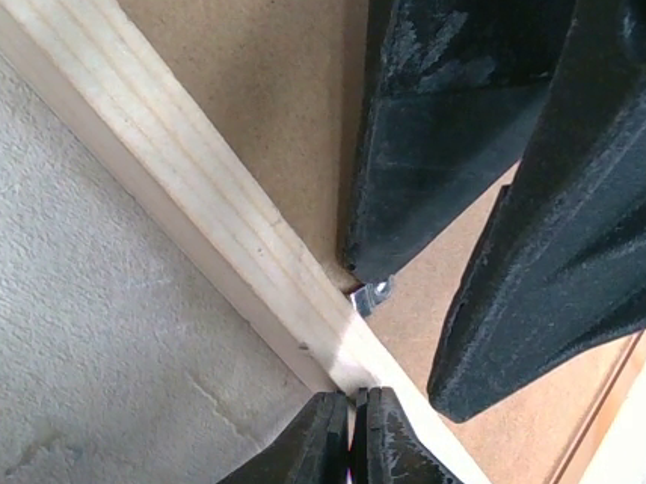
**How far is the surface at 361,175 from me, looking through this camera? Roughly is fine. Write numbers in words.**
One hundred thirty-three millimetres

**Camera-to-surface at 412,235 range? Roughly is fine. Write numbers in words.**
One hundred forty-eight millimetres

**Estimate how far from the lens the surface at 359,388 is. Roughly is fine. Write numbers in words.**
One hundred forty-three millimetres

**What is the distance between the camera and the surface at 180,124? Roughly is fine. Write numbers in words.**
One hundred fourteen millimetres

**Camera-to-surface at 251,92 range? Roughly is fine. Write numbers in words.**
One hundred thirty-six millimetres

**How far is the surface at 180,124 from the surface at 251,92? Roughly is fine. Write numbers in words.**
Twenty-five millimetres

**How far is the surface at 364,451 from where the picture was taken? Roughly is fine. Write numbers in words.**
One hundred nineteen millimetres

